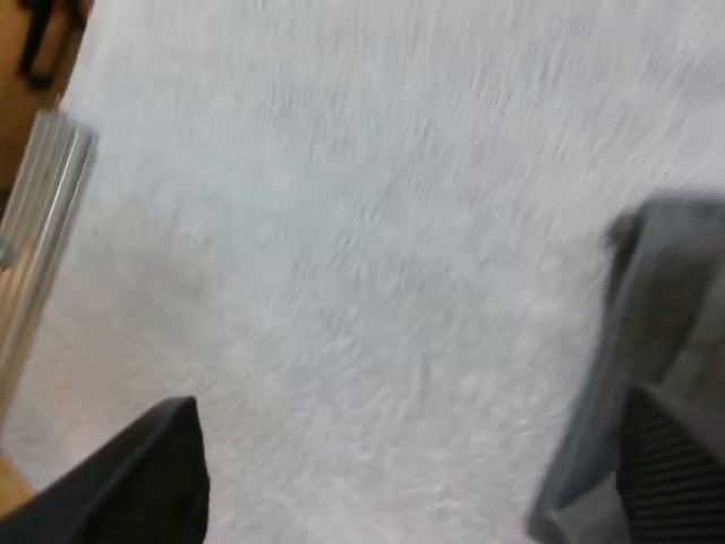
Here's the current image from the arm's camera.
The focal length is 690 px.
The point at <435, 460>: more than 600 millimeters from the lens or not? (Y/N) N.
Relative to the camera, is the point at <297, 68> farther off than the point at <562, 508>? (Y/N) Y.
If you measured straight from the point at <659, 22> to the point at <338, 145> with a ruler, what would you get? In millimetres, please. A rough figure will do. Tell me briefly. About 168 millimeters, straight-line.
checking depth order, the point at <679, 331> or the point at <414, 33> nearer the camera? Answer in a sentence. The nearer one is the point at <679, 331>.
